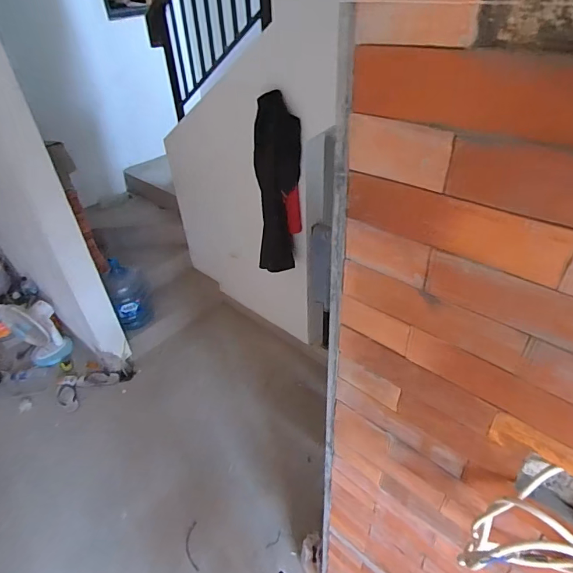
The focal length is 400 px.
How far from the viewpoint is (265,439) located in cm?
223.2

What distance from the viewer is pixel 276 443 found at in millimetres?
2220

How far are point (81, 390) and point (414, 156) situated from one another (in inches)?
99.71

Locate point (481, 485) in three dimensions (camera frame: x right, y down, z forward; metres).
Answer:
(0.283, 0.288, 0.585)

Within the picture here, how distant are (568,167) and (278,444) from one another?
2.140 meters

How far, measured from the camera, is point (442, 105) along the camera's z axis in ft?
1.173

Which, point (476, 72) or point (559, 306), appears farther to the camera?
point (559, 306)

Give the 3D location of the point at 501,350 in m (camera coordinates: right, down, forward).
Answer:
(0.240, 0.072, 0.451)

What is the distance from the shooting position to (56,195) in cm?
189.5

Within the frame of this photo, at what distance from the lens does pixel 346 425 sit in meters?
0.774

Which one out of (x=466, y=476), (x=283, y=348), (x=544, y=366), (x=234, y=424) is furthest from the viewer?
(x=283, y=348)

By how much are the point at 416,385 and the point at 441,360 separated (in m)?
0.078

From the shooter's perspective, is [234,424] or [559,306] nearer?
[559,306]

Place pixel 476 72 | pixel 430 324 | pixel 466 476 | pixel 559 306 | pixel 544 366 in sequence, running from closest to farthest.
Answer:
pixel 476 72 → pixel 559 306 → pixel 544 366 → pixel 430 324 → pixel 466 476

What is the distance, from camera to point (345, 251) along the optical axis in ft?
1.774

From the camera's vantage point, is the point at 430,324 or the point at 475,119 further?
the point at 430,324

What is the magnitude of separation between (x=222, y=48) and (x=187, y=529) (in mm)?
2229

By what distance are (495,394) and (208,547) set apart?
5.594 feet

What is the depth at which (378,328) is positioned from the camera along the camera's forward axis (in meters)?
0.576

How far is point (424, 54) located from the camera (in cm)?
34.7

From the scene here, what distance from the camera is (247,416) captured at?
7.649 feet

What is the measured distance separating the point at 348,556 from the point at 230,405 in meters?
1.358

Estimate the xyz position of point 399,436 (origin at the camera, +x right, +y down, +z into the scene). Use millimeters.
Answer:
(185, 245, 661)
